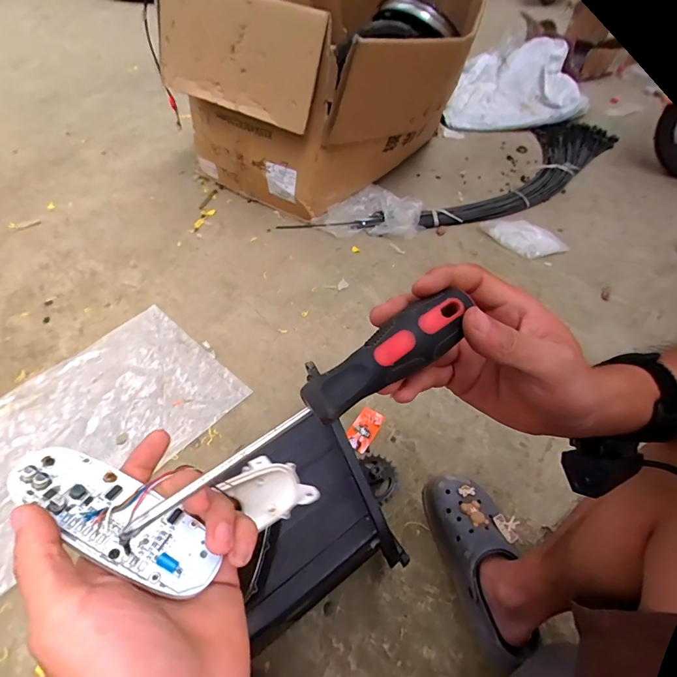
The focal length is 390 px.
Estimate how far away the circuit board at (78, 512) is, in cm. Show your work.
Opposite edges: (19, 461), (211, 583)
Actual size: about 11.7 cm
Size in the image = sqrt((211 - 19)^2 + (583 - 461)^2) = 227 px
Depth = focal length * actual size / size in the image = 390 * 11.7 / 227 = 20.1 cm
